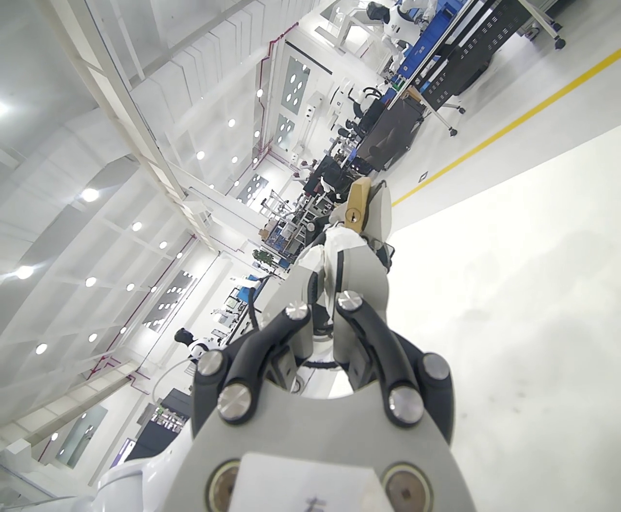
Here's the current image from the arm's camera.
Query: What distance separates the surface at 262,109 from the camera?
Result: 5.88 m.
Query: Between the surface at 500,303 and the surface at 191,202, which is further from where the shot was taken?
Result: The surface at 191,202.
Query: Estimate depth: the surface at 133,158.
Result: 3.36 m.
Query: Between the surface at 93,282 and the surface at 500,282, which is nearer the lens?
Result: The surface at 500,282.
Query: If you measured straight from the surface at 262,109 to the surface at 500,303 with a ruler, what would you get?
Result: 6.75 m.
